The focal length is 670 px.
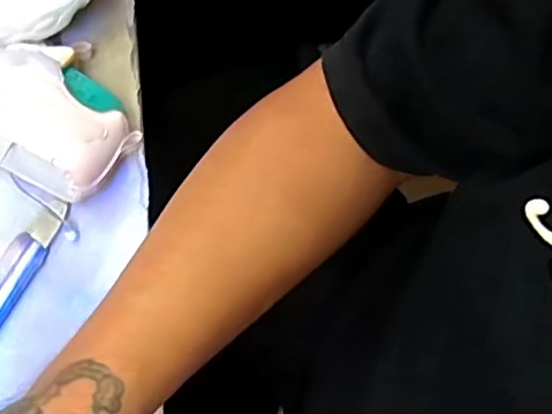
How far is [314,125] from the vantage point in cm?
34.3

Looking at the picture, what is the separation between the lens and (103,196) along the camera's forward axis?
49.4cm

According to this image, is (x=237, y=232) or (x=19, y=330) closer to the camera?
(x=237, y=232)

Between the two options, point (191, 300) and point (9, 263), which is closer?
point (191, 300)

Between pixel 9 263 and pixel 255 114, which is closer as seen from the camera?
pixel 255 114

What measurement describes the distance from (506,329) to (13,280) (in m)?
0.328

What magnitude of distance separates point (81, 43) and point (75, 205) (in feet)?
0.420

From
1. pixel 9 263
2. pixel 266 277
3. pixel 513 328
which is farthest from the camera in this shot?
pixel 9 263

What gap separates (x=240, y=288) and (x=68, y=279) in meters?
0.203

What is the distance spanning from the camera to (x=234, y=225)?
324 millimetres

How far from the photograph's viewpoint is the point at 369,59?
1.117 ft

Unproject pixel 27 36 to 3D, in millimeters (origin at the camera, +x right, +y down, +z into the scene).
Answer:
(-183, -126, 472)

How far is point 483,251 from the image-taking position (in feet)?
1.041

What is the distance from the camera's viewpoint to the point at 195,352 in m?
0.309

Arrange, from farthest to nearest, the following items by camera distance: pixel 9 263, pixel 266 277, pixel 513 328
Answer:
pixel 9 263 → pixel 266 277 → pixel 513 328

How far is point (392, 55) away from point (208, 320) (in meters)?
0.157

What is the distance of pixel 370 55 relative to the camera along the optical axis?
1.117 ft

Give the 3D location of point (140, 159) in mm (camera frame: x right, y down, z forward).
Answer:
(-105, -36, 505)

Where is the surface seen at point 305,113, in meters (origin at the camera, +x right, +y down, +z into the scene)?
(0.015, -0.048, 0.343)

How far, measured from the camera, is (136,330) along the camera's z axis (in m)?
0.294

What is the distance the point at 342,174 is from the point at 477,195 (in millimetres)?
68

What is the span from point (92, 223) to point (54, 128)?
8.2 cm

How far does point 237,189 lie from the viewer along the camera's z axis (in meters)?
0.329
